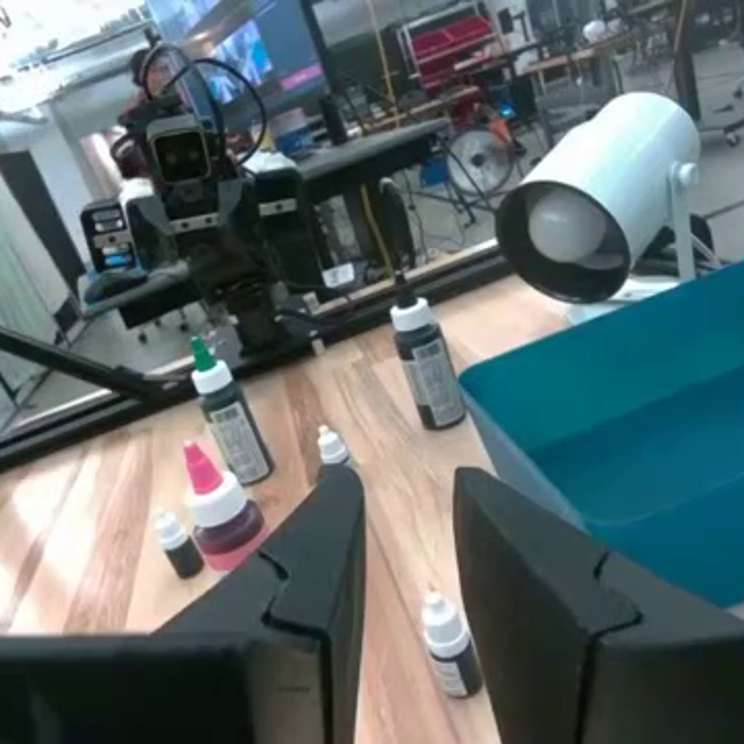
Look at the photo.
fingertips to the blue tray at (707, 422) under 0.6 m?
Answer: Yep
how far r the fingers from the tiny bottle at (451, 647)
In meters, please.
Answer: 0.191
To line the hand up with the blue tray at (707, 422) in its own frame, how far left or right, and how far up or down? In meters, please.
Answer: right: 0.205, then down: 0.109
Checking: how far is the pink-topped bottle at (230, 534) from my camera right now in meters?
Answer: 0.315
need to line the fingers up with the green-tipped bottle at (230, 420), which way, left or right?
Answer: left
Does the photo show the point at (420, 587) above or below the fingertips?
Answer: Below
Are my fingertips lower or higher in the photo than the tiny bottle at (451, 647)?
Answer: Higher
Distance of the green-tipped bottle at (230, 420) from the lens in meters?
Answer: 0.501
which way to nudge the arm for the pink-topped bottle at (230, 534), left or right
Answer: left
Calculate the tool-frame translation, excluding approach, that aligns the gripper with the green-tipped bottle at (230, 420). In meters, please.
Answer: left: 0.097, then down: 0.151
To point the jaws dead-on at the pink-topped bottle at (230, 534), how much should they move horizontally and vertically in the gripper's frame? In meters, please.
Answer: left: 0.065, then down: 0.124
